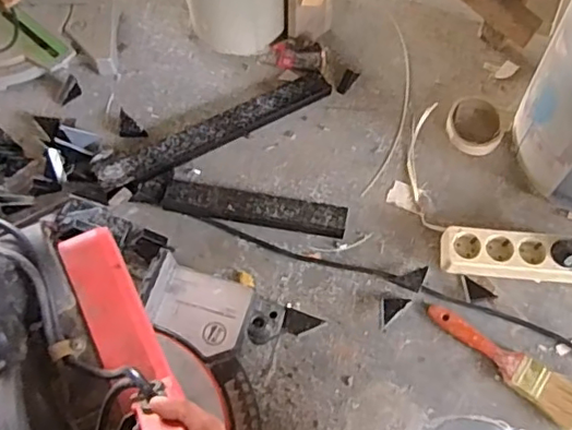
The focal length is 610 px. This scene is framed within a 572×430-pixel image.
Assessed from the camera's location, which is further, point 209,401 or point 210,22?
point 210,22

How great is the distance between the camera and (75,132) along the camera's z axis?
914 millimetres

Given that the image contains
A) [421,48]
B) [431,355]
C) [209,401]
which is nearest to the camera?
[209,401]

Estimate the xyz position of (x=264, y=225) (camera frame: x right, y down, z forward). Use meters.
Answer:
(-0.029, 0.014, 0.855)

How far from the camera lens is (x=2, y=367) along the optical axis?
0.48 meters

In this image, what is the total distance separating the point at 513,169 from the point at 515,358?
0.28m

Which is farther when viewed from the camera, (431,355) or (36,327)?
(431,355)

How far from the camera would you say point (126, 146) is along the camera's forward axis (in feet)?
2.98

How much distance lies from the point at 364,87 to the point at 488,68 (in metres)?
0.21

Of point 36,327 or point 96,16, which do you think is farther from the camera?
point 96,16

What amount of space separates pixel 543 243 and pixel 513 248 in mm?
40

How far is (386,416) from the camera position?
2.489 ft

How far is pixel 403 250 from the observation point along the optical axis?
33.37 inches

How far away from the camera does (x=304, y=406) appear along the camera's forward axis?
0.77 metres

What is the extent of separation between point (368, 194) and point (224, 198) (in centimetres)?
20.7

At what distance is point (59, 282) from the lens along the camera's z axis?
0.56 meters

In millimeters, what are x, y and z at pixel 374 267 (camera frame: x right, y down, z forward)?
(122, 72, 839)

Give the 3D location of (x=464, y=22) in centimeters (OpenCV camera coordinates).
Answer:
(30.1, -32.5, 100.9)

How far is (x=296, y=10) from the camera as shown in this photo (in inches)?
36.16

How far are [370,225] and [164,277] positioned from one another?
0.30 metres

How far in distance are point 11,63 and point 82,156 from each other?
0.19 metres

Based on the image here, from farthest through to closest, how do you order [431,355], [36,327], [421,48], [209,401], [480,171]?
[421,48] > [480,171] > [431,355] > [209,401] > [36,327]

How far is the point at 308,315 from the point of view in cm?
80.2
